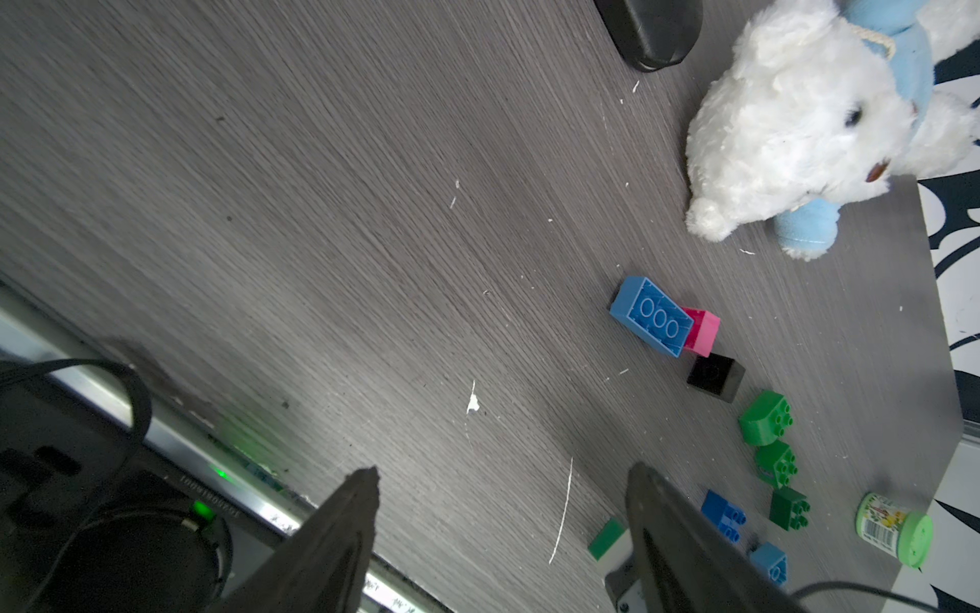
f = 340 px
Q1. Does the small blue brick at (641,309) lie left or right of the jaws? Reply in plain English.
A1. My answer: right.

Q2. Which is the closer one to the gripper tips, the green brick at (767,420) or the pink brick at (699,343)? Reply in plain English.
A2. The pink brick.

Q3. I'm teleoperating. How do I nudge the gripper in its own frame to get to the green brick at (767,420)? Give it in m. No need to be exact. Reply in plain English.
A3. The hand-frame displacement from the fingertips to the green brick at (767,420) is 0.26 m right, 0.16 m down and 0.18 m forward.

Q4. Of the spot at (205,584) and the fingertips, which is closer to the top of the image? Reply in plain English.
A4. The fingertips are closer to the top edge than the spot at (205,584).

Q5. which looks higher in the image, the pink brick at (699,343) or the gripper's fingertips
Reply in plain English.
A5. The pink brick at (699,343) is higher in the image.

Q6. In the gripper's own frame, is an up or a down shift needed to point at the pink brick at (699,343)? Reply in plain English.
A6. In the tool frame, pointing straight at the pink brick at (699,343) requires the gripper to move down.

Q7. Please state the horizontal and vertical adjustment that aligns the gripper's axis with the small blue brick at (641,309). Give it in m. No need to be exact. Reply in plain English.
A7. Move the gripper 0.10 m right and 0.03 m down.

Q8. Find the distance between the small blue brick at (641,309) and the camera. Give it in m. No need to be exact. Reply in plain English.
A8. Its depth is about 0.25 m.

